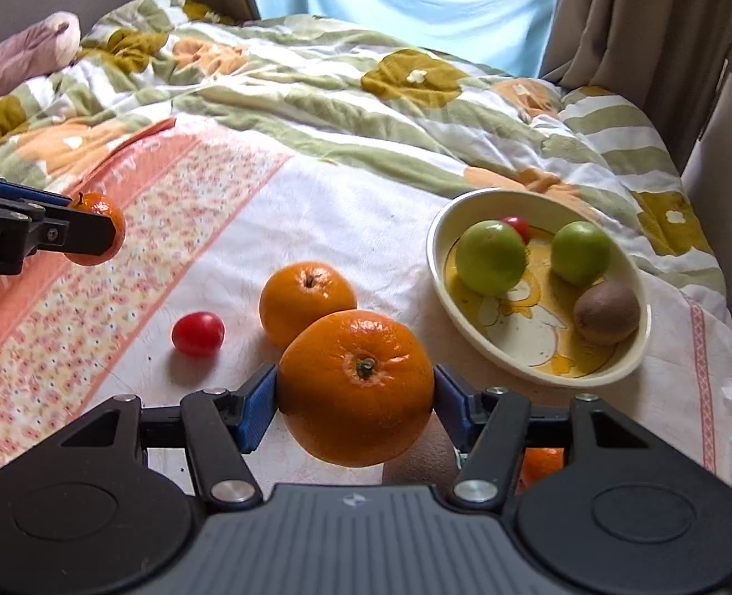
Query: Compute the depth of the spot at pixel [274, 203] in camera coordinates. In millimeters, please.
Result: 360
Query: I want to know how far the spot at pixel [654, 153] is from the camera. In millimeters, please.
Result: 804
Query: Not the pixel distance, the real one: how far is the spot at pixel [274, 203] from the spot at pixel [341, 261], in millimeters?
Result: 93
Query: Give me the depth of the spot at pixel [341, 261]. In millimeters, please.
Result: 322
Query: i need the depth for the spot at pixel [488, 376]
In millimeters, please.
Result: 271
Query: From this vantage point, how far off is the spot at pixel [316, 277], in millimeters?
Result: 246
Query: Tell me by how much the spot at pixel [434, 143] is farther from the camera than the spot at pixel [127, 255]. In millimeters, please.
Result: 473
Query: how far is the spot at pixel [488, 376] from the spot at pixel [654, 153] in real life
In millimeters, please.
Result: 930
